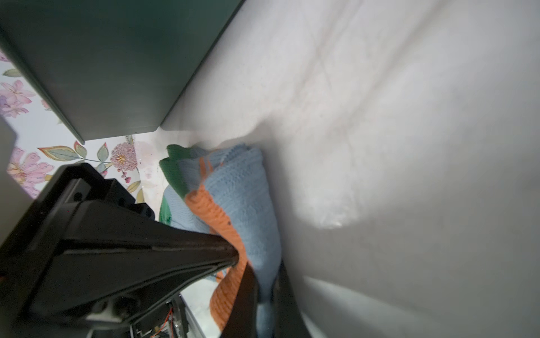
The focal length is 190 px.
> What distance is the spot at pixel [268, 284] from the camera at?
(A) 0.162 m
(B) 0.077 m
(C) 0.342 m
B
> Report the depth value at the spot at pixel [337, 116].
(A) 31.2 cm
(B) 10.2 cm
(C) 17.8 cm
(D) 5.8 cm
D
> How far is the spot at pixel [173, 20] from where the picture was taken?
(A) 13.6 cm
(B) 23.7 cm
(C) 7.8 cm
C
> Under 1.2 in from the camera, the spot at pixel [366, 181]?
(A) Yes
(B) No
B
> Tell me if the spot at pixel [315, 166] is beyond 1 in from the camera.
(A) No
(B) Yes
B
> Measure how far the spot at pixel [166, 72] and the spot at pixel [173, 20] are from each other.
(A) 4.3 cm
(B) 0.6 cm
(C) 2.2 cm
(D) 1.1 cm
A
